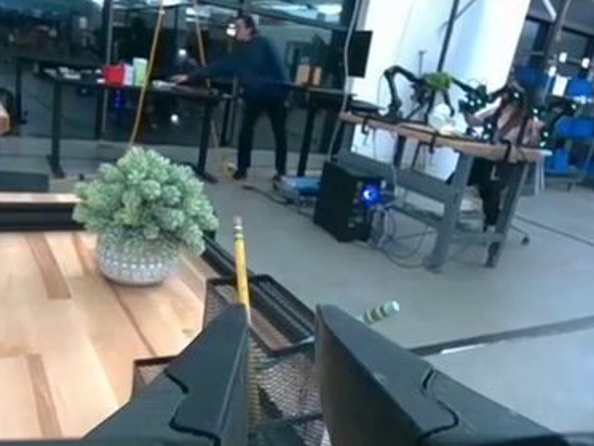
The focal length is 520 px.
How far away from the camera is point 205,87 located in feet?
14.849

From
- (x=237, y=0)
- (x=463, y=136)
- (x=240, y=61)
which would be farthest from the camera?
(x=237, y=0)

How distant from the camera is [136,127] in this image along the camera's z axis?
4.586m

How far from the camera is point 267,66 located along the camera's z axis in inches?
172.56

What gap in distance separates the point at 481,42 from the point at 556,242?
71.74 inches

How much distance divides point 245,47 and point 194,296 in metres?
4.105

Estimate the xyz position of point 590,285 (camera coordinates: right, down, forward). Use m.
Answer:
(1.974, 0.425, 3.706)

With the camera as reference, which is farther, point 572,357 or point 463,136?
point 463,136

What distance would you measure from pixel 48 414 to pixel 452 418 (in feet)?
1.178

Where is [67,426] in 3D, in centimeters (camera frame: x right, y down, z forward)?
(-15.8, 14.0, 34.0)

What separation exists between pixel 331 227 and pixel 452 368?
1.572 metres

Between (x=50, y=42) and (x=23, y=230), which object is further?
(x=50, y=42)

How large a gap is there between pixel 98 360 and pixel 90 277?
168 mm

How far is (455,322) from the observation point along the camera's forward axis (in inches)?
107.83

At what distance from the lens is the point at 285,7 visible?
5001 mm

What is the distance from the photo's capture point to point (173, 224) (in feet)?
1.674

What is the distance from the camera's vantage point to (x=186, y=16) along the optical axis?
15.210ft

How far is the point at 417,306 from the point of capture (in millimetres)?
2825

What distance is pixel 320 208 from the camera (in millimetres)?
3759

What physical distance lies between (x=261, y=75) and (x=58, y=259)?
13.102 feet

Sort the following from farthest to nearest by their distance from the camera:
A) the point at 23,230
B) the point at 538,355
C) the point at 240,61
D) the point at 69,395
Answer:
the point at 240,61 → the point at 538,355 → the point at 23,230 → the point at 69,395

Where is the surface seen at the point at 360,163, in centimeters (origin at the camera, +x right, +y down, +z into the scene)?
(43.1, -41.4, 372.4)
